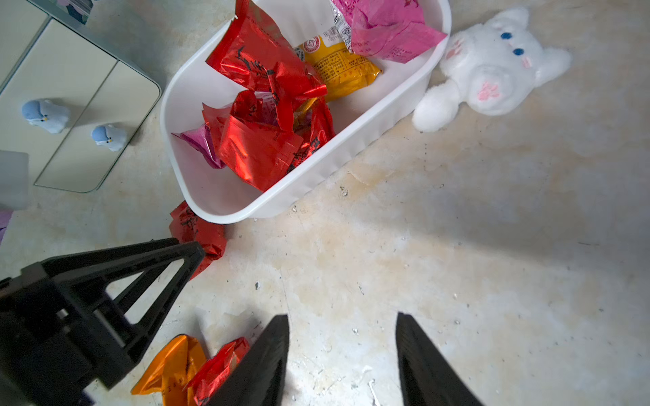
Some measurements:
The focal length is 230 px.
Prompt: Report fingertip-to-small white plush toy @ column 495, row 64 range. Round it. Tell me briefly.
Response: Around 8in to the small white plush toy @ column 495, row 64.

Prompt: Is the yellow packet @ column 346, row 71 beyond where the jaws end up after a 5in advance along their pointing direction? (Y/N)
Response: Y

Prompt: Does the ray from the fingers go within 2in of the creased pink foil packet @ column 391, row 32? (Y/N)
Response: N

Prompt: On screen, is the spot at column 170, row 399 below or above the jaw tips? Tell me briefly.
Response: In the 2D image, the spot at column 170, row 399 is below the jaw tips.

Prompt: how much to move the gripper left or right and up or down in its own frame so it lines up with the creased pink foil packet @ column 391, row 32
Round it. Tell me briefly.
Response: Move 1in to the right and 4in up.

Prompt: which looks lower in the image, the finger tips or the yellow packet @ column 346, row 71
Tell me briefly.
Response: In the image, the finger tips appear lower than the yellow packet @ column 346, row 71.

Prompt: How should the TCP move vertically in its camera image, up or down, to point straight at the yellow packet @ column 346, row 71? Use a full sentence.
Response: Head up to aim at the yellow packet @ column 346, row 71.

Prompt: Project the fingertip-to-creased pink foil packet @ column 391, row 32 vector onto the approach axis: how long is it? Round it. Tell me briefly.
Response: 4in from the fingertips.

